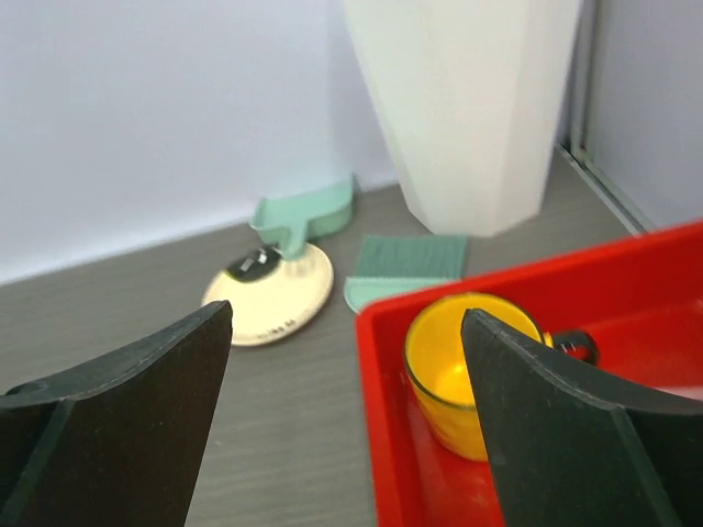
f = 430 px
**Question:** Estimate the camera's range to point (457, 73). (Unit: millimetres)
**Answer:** around 339 millimetres

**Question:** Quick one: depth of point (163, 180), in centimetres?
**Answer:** around 61 centimetres

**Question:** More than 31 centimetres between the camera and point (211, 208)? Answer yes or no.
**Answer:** yes

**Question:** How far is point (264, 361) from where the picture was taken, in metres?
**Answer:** around 0.42 metres

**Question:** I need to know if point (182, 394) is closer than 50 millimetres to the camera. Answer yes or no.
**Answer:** no

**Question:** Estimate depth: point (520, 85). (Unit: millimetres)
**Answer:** around 351 millimetres

